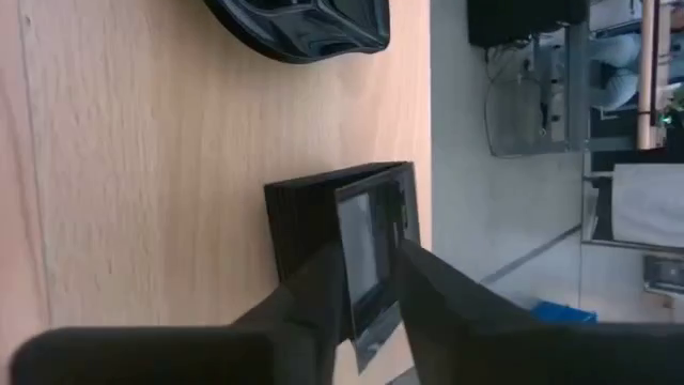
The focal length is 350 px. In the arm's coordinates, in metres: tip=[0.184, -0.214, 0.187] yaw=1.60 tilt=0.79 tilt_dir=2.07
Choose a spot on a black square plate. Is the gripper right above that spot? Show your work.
Black square plate: pixel (305, 214)
Spot straight below the gripper: (290, 237)
Offset right in the image ≈ -0.006 m (as if seen from straight overhead; perspective puts the point's pixel right of the landing spot)
Offset up in the image ≈ 0.011 m
Image right, in the arm's axes = (cos(yaw), sin(yaw)) = (cos(1.60), sin(1.60)) = (-0.029, 1.000)
Image up, in the arm's axes = (-sin(yaw), cos(yaw)) = (-1.000, -0.029)
Move = offset right * image right + offset up * image up = -0.006 * (-0.029, 1.000) + 0.011 * (-1.000, -0.029) = (-0.011, -0.006) m
Target = tip + move = (0.184, -0.214) + (-0.011, -0.006) = (0.173, -0.220) m
Distance to move = sqrt((-0.011)^2 + (-0.006)^2) = 0.013 m
Lined up (within 0.02 m)? 0.013 < 0.02, so yes
